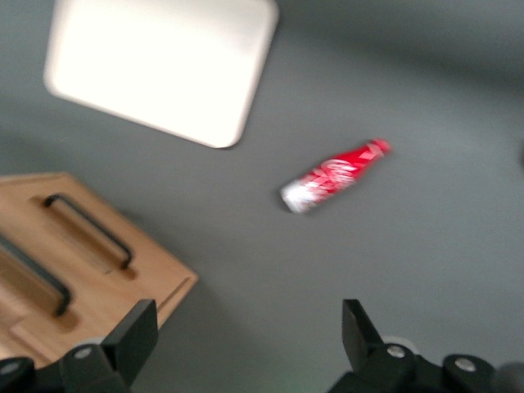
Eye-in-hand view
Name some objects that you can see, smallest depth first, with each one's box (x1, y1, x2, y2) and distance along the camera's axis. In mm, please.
wooden drawer box: [0, 174, 197, 367]; 434 mm
red soda bottle: [281, 138, 391, 213]; 532 mm
white rectangular tray: [44, 0, 278, 147]; 570 mm

